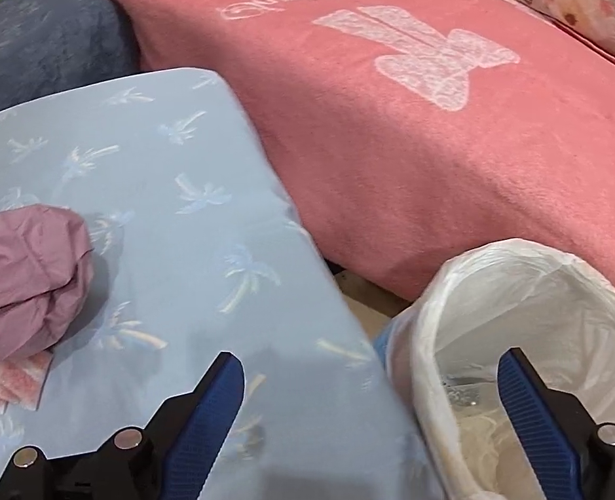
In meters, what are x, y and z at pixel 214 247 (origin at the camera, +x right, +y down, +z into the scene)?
(-0.066, -0.002, 0.282)

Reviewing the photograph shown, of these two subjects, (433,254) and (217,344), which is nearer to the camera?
(217,344)

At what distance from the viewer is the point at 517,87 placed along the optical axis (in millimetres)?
427

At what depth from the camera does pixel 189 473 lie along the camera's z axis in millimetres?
79

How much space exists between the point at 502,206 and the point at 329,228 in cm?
20.9

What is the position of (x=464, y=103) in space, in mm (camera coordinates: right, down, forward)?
(157, -152, 373)

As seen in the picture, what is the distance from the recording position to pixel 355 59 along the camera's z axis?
1.257 ft

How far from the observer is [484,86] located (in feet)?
1.343

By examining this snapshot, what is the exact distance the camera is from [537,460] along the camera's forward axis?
75 mm

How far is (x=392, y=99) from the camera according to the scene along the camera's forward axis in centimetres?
36.2

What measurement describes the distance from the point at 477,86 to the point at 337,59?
0.540ft

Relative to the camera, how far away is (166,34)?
1.655 ft

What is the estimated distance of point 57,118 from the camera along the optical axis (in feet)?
1.132

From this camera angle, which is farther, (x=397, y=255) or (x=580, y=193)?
(x=397, y=255)

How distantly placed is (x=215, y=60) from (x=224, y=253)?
0.305 metres

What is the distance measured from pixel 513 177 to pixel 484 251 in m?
0.093

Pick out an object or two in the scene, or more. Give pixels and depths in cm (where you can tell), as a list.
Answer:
- small pink-and-white wrapper (16, 386)
- pale blue palm-print cloth (114, 226): 28.0 cm
- pink blanket (494, 187): 33.1 cm
- crumpled mauve plastic bag (3, 291)

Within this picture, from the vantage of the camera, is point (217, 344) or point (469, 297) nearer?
point (217, 344)
